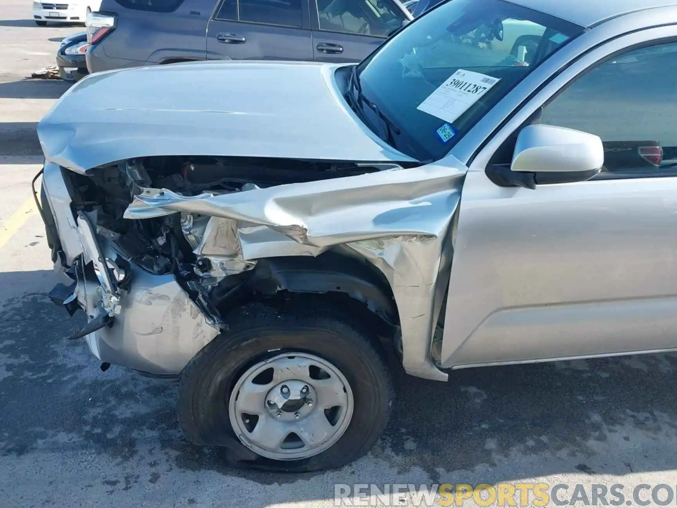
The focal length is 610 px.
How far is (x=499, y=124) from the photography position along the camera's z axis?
2284 mm

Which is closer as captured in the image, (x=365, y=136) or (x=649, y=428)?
(x=365, y=136)

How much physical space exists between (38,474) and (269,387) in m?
1.05

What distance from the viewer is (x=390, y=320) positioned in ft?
8.17

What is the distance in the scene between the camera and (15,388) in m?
3.04

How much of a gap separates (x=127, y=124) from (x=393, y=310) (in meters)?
1.33

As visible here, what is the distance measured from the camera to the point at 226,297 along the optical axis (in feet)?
8.00

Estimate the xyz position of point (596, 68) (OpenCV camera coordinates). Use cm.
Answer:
(100, -72, 234)

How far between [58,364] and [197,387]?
1.22m

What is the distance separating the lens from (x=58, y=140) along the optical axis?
249cm

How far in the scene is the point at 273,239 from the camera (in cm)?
223

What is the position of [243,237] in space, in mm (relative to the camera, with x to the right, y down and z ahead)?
(-348, -59, 2226)

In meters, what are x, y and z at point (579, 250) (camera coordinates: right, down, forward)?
(0.94, -0.01, 2.37)

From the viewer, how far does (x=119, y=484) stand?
2.55 metres

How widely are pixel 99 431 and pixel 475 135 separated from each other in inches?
83.4

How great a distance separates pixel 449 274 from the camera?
2333mm

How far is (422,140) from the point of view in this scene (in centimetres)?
251

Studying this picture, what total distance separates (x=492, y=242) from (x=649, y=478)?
1380 mm

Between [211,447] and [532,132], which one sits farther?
[211,447]

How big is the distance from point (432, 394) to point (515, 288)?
37.9 inches
